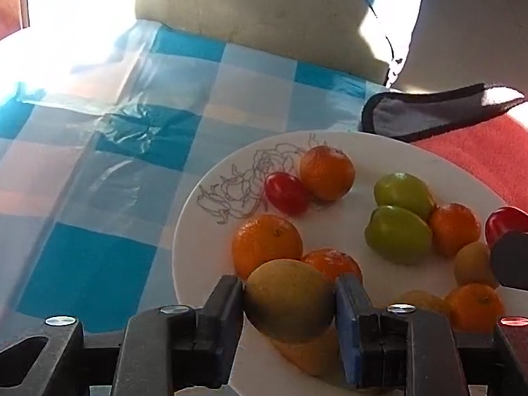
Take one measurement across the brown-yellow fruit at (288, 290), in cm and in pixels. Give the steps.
True span ~ 2.4 cm
Edge pixels: (288, 259), (288, 343)
Span in the image = 343 - 259 = 84 px
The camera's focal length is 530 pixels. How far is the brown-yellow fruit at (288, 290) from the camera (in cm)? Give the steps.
Depth = focal length * true span / span in the image = 530 * 2.4 / 84 = 15.1 cm
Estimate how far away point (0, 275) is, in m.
0.221
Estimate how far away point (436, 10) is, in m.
1.380
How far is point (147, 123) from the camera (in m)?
0.324
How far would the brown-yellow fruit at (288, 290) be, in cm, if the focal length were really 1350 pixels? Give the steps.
Depth = focal length * true span / span in the image = 1350 * 2.4 / 84 = 38.6 cm
